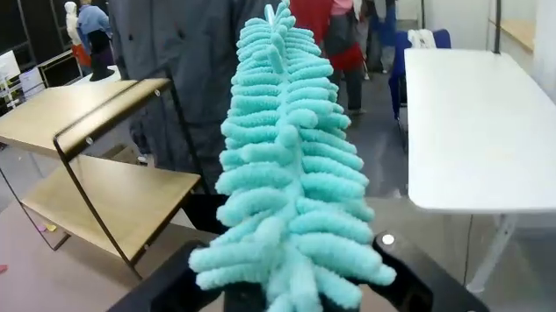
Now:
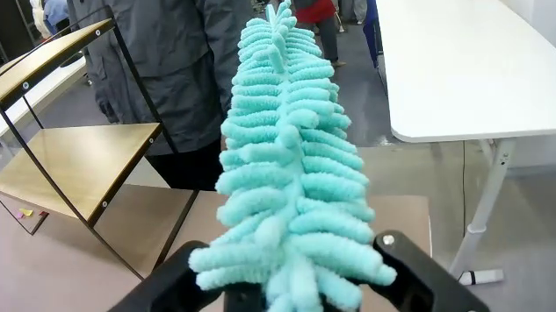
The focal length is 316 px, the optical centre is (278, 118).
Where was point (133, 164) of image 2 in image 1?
[173, 213]
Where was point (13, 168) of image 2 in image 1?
[47, 189]
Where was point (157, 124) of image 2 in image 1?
[199, 177]
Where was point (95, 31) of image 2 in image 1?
[154, 92]
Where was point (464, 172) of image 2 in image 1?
[471, 231]
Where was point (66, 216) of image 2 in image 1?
[107, 251]
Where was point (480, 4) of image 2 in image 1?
[505, 72]
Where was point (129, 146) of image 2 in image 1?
[171, 194]
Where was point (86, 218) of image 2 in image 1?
[129, 258]
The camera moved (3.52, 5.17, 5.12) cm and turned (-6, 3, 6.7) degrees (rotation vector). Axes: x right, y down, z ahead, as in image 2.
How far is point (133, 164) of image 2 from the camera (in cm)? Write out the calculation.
In image 1: (173, 213)
Lens distortion: too large to triangulate
Depth ~ 41.2 cm
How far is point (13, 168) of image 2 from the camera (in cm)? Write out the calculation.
In image 1: (47, 189)
Lens distortion: too large to triangulate
Depth ~ 48.1 cm
